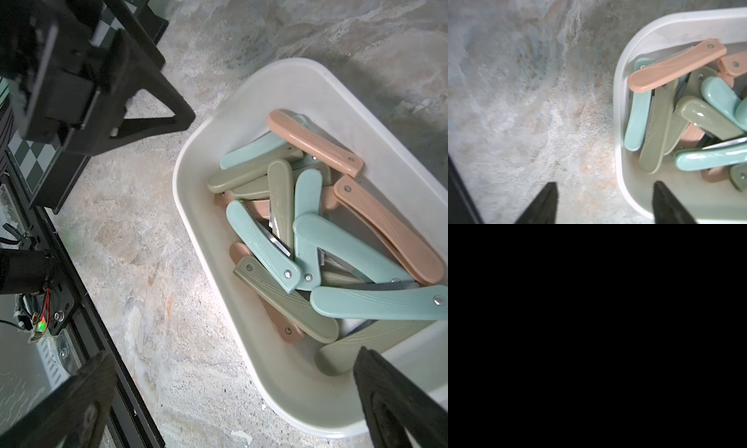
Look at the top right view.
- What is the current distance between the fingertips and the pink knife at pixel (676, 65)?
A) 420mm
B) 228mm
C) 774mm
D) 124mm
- D) 124mm
